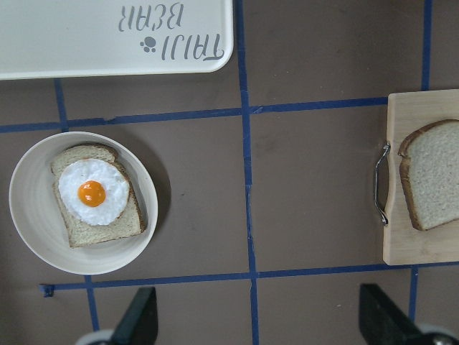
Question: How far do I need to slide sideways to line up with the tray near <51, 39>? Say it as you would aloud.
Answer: Left two hundred forty-one millimetres.

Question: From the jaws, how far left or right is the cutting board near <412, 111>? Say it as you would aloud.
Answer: Right two hundred twenty millimetres.

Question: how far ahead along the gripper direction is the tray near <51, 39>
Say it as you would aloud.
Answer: Two hundred eighty-five millimetres.

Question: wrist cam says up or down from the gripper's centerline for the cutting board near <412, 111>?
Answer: Up.

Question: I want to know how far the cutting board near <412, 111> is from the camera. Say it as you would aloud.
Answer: Four hundred twenty-eight millimetres.

